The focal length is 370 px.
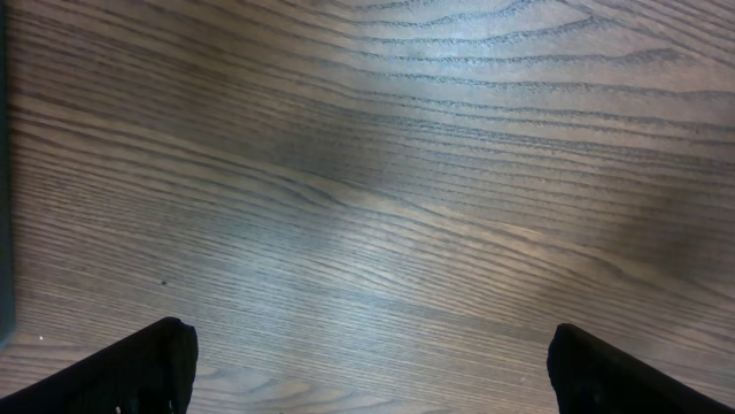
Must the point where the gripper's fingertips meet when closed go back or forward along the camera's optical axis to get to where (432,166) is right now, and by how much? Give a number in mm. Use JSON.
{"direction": "forward", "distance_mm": 121}

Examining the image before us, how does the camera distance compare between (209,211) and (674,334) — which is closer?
(209,211)

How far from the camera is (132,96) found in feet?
0.628

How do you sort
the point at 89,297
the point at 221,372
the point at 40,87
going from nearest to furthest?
1. the point at 40,87
2. the point at 89,297
3. the point at 221,372

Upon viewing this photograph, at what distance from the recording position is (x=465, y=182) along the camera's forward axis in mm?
221

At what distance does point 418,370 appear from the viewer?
0.920ft

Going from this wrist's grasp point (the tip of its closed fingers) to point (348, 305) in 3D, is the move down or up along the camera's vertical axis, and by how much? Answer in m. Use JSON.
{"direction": "down", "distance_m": 0.032}

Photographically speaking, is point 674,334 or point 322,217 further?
point 674,334

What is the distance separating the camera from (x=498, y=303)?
10.18 inches

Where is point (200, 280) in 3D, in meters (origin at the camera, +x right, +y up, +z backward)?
(-0.108, -0.046, -0.238)

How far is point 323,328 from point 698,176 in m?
0.258

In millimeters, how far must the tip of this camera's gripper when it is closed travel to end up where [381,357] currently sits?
194

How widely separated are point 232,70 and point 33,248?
167 mm

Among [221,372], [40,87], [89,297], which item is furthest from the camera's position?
[221,372]

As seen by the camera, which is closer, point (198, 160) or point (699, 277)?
point (198, 160)

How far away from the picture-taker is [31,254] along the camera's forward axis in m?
0.225

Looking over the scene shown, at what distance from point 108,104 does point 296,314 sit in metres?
0.165

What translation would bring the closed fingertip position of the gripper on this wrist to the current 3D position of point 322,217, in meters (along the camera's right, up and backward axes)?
(-0.027, 0.027, -0.130)

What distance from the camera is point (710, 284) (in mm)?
262

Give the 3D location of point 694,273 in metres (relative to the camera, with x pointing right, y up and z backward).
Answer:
(0.226, -0.046, -0.257)

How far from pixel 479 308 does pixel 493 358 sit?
0.163 feet

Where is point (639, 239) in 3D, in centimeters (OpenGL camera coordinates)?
(17.8, -2.1, -24.4)

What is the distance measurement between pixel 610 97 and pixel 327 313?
0.215 metres

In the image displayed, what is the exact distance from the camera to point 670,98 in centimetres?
20.7

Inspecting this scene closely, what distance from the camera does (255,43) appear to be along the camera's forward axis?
0.607 ft

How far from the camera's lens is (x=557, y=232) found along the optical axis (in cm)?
23.9

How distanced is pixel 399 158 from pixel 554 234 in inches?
4.49
